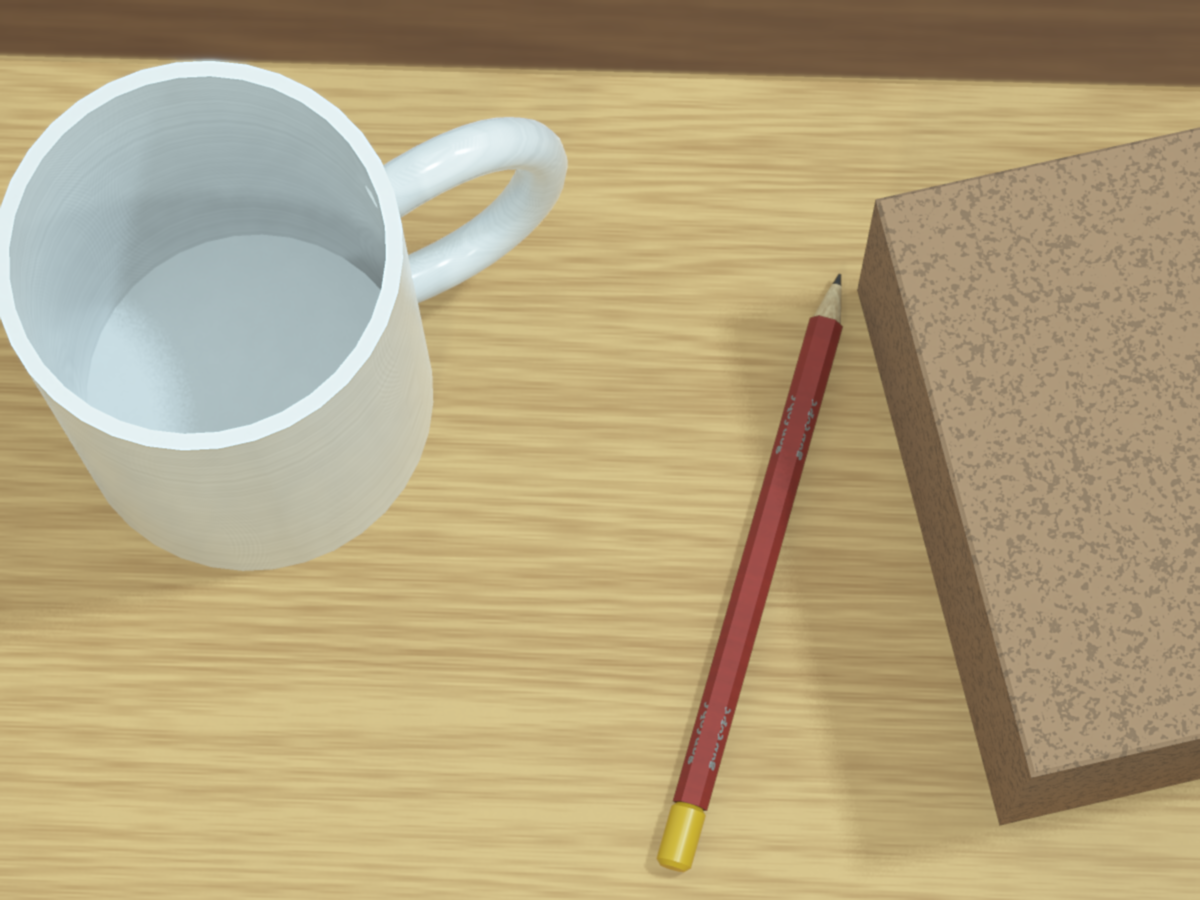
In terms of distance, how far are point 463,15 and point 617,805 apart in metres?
1.043

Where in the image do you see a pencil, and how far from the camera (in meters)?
(752, 585), 0.659 meters

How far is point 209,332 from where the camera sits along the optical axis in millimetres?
677

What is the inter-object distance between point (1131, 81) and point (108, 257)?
1.058 meters

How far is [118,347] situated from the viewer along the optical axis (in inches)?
26.63

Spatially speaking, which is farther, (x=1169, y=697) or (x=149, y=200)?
(x=149, y=200)

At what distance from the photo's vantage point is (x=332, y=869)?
0.651 m

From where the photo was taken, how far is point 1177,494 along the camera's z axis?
611 millimetres

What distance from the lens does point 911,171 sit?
689 millimetres

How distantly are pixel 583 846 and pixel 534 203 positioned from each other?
0.420 ft

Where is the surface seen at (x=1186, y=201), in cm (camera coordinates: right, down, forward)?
(11.2, -4.8, 62.7)

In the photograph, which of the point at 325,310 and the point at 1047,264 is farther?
the point at 325,310

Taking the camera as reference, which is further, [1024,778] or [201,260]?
[201,260]

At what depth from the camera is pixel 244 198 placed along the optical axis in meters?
0.662

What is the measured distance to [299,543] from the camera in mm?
653

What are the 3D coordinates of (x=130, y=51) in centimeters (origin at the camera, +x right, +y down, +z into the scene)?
(-23.6, -20.1, 164.9)

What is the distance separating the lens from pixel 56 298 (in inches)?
25.01

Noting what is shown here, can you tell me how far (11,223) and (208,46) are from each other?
3.523 ft
